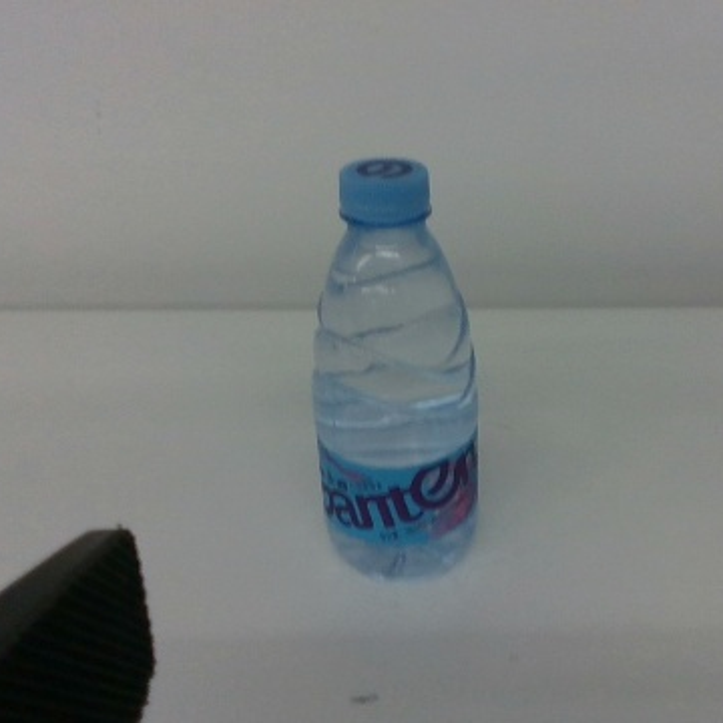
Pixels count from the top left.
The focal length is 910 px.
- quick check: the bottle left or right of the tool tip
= left
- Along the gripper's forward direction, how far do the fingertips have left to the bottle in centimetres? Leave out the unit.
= 19.3
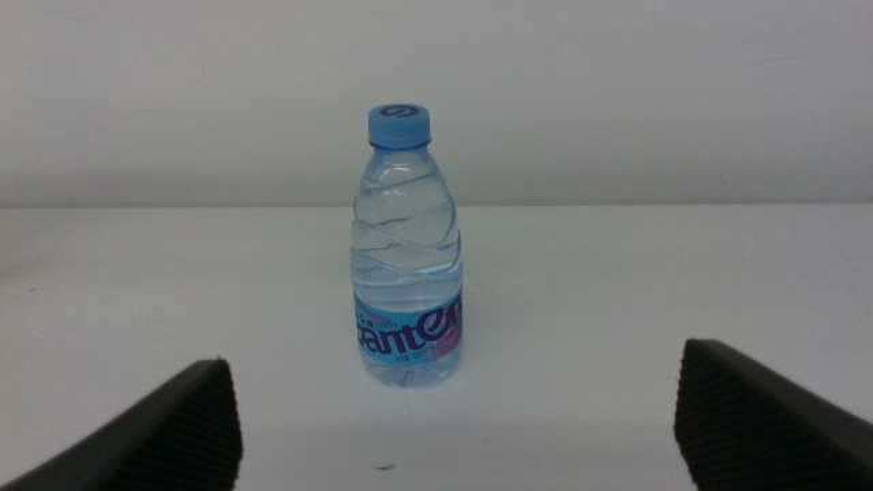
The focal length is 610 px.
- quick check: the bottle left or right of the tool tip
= left
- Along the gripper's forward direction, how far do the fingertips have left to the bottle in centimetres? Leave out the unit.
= 19.4
